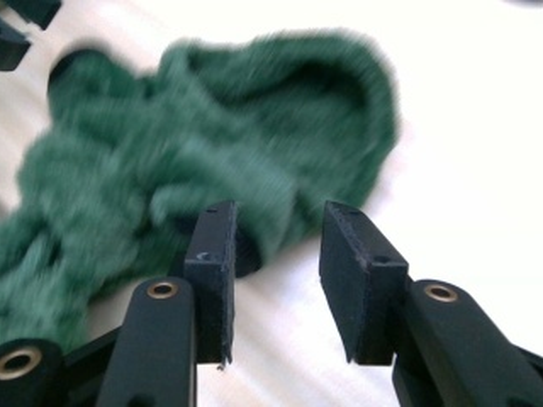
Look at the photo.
Q: what depth is the point at <496, 56> at
A) 117 millimetres
B) 237 millimetres
A: B) 237 millimetres
Q: Find the distance between the point at <316, 202> and the point at <251, 22>.
A) 249 millimetres
B) 156 millimetres
A: B) 156 millimetres
Q: What's the z-distance of the point at <251, 22> from the camera?
A) 493 millimetres
B) 260 millimetres
A: B) 260 millimetres
Q: The point at <533, 284> is less than 69 millimetres from camera, true?
A) Yes
B) No
A: B) No
Q: I need to know which is nearer the camera, the point at <316, 202> or the point at <29, 292>.
A) the point at <29, 292>
B) the point at <316, 202>
A: A) the point at <29, 292>
Q: From this vantage point, how far off is the point at <445, 80>?
A) 473 millimetres
B) 228 millimetres
C) 982 millimetres
D) 110 millimetres
A: B) 228 millimetres
Q: the depth at the point at <162, 43>?
A) 251 millimetres
B) 415 millimetres
A: A) 251 millimetres
